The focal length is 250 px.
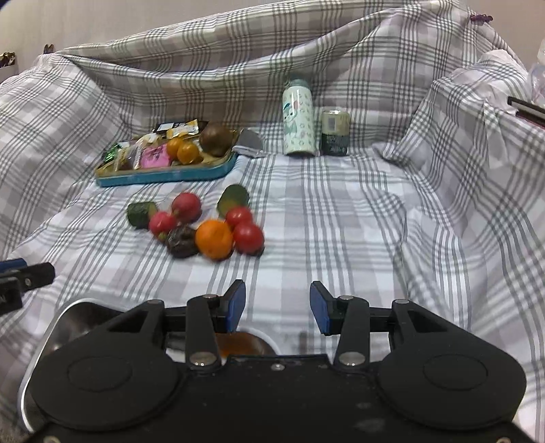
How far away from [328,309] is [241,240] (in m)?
0.186

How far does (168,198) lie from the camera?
370mm

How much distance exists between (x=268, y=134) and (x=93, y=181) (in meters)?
0.412

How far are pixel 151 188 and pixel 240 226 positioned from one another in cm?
23.2

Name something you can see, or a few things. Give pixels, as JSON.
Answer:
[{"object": "steel tray", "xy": [67, 314]}]

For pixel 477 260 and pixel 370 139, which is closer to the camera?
pixel 477 260

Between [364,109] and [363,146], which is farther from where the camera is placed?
[363,146]

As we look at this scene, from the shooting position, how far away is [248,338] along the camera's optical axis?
19.5cm

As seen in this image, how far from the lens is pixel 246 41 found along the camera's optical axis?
446 millimetres

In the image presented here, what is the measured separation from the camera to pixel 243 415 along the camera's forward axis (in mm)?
40

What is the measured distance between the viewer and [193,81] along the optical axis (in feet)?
1.523

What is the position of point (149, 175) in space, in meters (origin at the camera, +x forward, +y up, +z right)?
(0.413, 0.091, -0.236)

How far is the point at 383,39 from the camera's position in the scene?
36.8 centimetres

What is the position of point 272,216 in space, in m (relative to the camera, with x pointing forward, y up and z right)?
(0.337, 0.012, -0.010)

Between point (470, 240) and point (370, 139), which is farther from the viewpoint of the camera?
point (370, 139)

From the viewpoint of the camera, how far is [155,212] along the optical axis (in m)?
0.324

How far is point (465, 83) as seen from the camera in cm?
27.9

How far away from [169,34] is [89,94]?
0.257m
